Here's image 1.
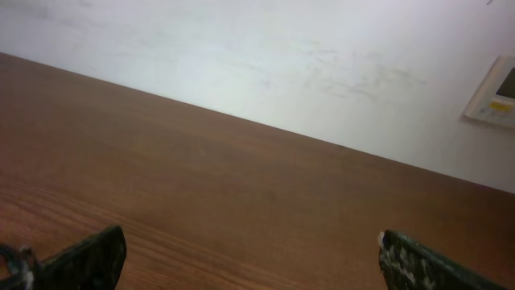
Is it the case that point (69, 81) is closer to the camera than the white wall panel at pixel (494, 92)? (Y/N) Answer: N
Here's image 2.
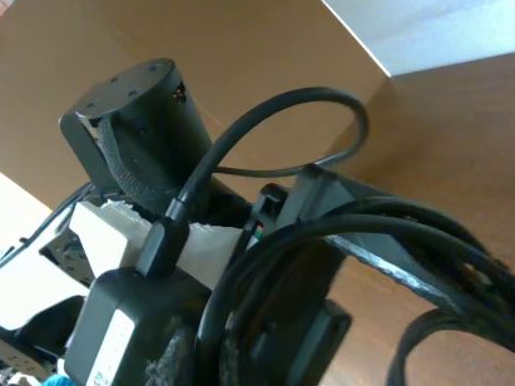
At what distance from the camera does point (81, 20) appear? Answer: 85.3 cm
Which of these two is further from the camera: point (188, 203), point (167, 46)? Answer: Point (167, 46)
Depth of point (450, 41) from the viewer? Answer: 89.8 cm
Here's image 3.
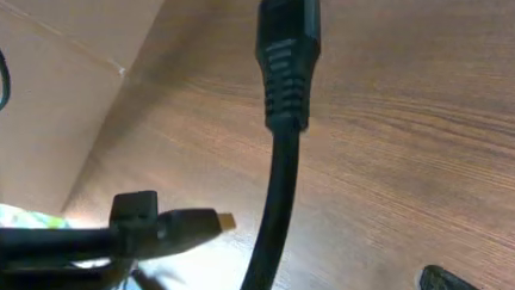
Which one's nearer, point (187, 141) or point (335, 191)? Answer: Point (335, 191)
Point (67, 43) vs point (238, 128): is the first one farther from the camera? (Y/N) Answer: Y
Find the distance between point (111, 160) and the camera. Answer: 86.5 cm
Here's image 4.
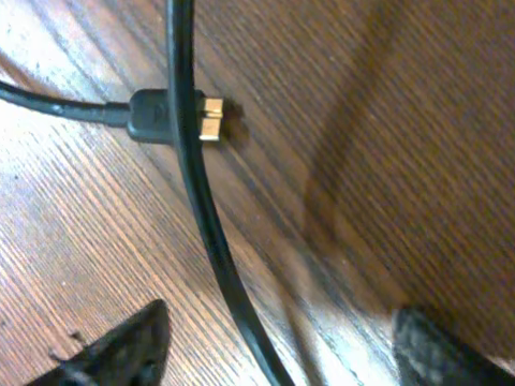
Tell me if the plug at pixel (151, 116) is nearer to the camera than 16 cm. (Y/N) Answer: Y
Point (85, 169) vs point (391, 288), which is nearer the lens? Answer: Point (391, 288)
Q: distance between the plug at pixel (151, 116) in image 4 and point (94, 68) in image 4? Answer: 3.1 cm
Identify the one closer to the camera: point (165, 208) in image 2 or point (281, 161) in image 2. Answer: Point (165, 208) in image 2
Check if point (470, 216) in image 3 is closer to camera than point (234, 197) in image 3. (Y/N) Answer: Y
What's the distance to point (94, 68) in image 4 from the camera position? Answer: 11.7 cm
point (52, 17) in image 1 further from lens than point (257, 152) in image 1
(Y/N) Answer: Y
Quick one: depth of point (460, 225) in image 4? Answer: 9.1 cm
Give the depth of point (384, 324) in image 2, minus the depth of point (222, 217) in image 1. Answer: 26.8 cm
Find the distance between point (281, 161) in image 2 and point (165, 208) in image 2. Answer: 86.3 cm
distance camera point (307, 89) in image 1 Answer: 58.8 cm
